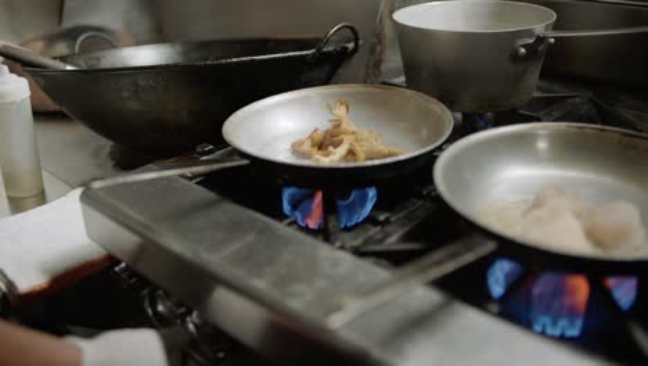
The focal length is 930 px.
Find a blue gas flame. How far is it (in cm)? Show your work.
Location: (344, 205)
Opposite edges: (283, 205), (373, 205)
Apparent size = 373 - 283 = 90 px
Physical size: about 9.4 cm
Depth = focal length * physical size / apparent size = 930 * 9.4 / 90 = 97.1 cm
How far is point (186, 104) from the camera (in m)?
1.203
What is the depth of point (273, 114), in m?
1.132
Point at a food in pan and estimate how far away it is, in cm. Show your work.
Location: (342, 142)
Opposite edges: (294, 142), (402, 151)
Apparent size = sqrt((402 - 294)^2 + (151 - 142)^2) = 108 px
Physical size: about 12.1 cm
Depth = focal length * physical size / apparent size = 930 * 12.1 / 108 = 104.2 cm
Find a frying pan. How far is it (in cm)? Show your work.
Location: (312, 112)
Opposite edges: (93, 185), (450, 118)
Apparent size = sqrt((450 - 93)^2 + (185 - 118)^2) = 363 px
Physical size: about 43.1 cm
Depth = focal length * physical size / apparent size = 930 * 43.1 / 363 = 110.4 cm
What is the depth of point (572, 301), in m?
0.827
